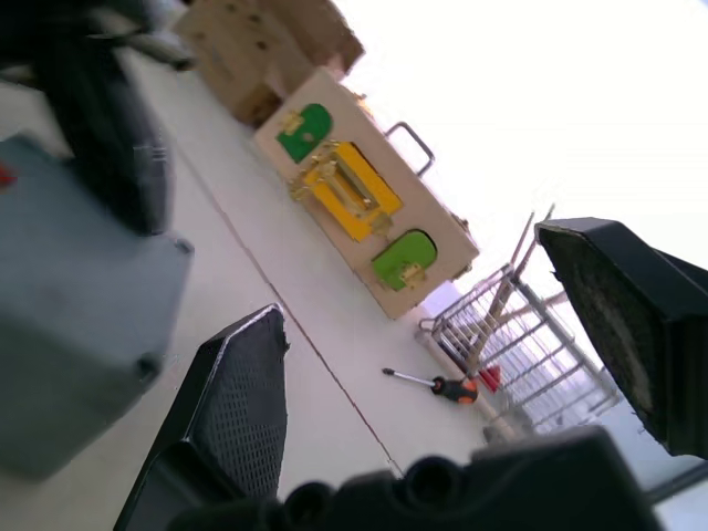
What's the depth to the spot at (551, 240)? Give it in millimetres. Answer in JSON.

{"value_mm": 95}

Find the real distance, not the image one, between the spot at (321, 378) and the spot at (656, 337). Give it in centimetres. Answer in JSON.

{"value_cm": 23}

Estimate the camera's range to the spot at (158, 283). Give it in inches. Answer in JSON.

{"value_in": 5}

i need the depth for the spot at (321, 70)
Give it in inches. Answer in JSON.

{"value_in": 20}

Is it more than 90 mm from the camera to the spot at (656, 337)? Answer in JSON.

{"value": false}

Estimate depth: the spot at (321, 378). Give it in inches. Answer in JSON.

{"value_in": 11}

